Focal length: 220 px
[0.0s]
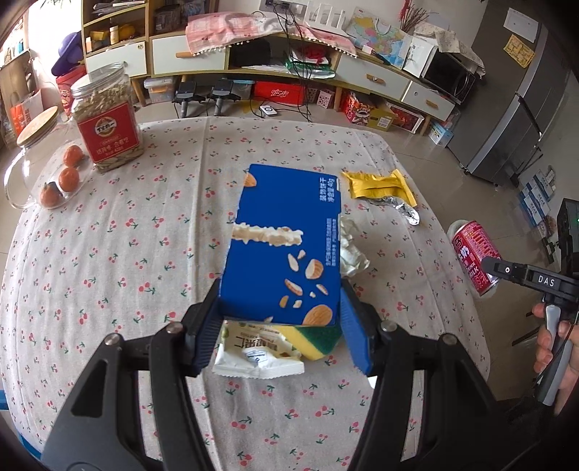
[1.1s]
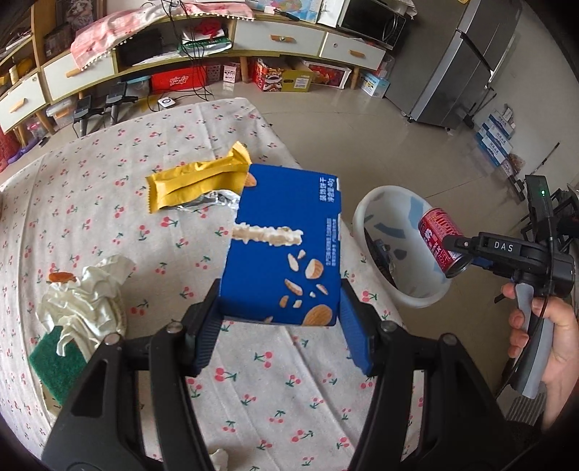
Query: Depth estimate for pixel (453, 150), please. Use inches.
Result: Roughly 49.4 inches
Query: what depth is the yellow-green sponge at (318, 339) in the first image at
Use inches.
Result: Roughly 6.5 inches
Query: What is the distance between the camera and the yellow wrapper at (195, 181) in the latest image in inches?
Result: Roughly 8.2 inches
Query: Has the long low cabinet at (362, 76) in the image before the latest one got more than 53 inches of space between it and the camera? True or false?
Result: False
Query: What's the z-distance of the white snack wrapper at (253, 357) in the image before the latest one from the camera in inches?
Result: Roughly 6.7 inches
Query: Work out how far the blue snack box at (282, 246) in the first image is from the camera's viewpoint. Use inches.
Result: Roughly 4.4 inches
